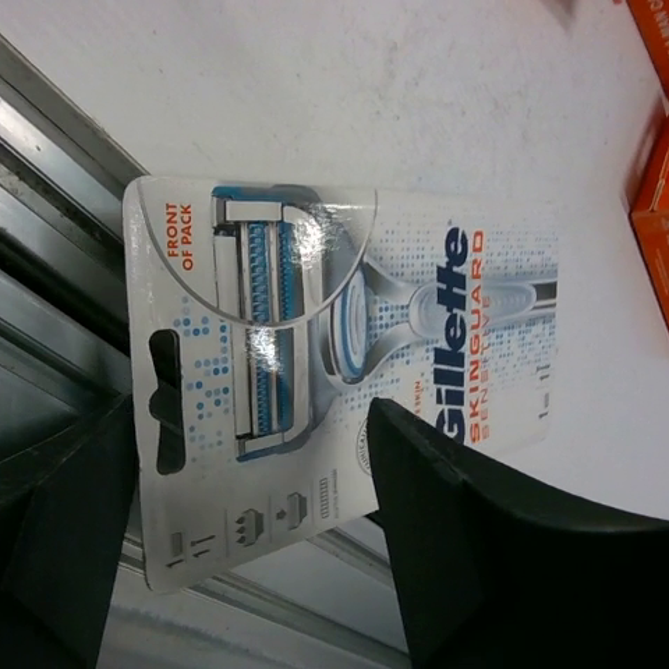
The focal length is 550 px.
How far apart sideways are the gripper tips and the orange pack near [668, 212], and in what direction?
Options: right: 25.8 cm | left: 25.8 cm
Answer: right: 25.8 cm
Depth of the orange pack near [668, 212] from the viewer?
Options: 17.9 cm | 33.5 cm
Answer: 33.5 cm
